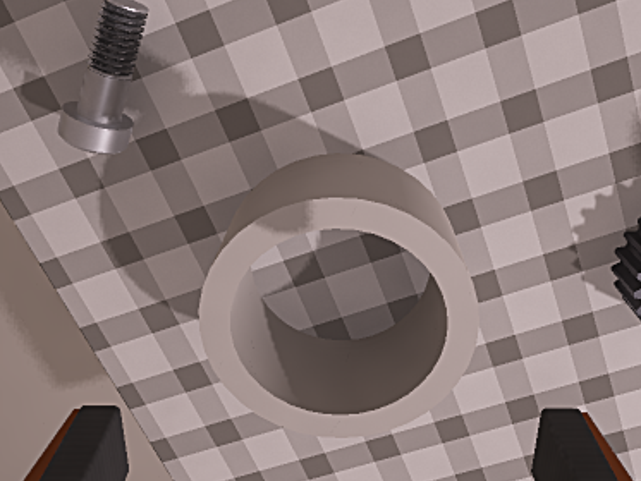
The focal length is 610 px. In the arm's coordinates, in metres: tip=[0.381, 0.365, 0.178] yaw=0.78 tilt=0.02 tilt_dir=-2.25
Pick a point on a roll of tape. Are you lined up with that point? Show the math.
Roll of tape: pixel (339, 370)
Going straight down, the gripper lands at: (339, 233)
Gap right in the picture ≈ 0.002 m
Gap up in the picture ≈ -0.052 m
Picture right, in the arm's axes = (cos(yaw), sin(yaw)) = (cos(0.78), sin(0.78)) = (0.711, 0.703)
Picture up, in the arm's axes = (-sin(yaw), cos(yaw)) = (-0.703, 0.711)
Move = gap right × picture right + gap up × picture up = 0.002 × (0.711, 0.703) + (-0.052) × (-0.703, 0.711) = (0.038, -0.036) m
New position = tip + move = (0.381, 0.365) + (0.038, -0.036) = (0.419, 0.329) m
Distance to move = √(0.038² + (-0.036)²) = 0.052 m
Lined up (within 0.02 m)? 0.052 ≥ 0.02, so no
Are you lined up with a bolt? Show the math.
Bolt: pixel (107, 81)
Going straight down, the gripper lands at: (339, 233)
Gap right in the picture ≈ -0.080 m
Gap up in the picture ≈ 0.065 m
Picture right, in the arm's axes = (cos(yaw), sin(yaw)) = (cos(0.78), sin(0.78)) = (0.711, 0.703)
Picture up, in the arm's axes = (-sin(yaw), cos(yaw)) = (-0.703, 0.711)
Move = gap right × picture right + gap up × picture up = -0.080 × (0.711, 0.703) + 0.065 × (-0.703, 0.711) = (-0.103, -0.010) m
New position = tip + move = (0.381, 0.365) + (-0.103, -0.010) = (0.278, 0.355) m
Distance to move = √((-0.103)² + (-0.010)²) = 0.103 m
Lined up (within 0.02 m)? 0.103 ≥ 0.02, so no
